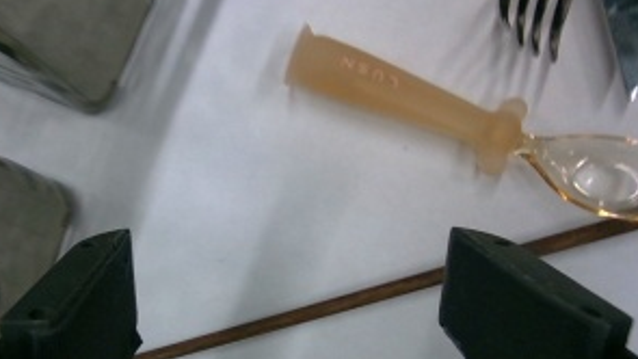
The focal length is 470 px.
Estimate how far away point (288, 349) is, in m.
0.161
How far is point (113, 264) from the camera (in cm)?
8.5
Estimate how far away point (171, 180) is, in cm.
17.2
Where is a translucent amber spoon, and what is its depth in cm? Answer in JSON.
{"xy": [623, 176], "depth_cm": 15.5}
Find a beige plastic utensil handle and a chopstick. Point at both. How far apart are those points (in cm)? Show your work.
Beige plastic utensil handle: pixel (338, 70), depth ≈ 15.6 cm
Chopstick: pixel (578, 236), depth ≈ 15.5 cm
Difference across the image ≈ 9.7 cm
Depth difference = 15.6 − 15.5 = 0.1 cm
Distance = √(difference across the image² + depth difference²) = √(9.7² + 0.1²) = 9.7 cm
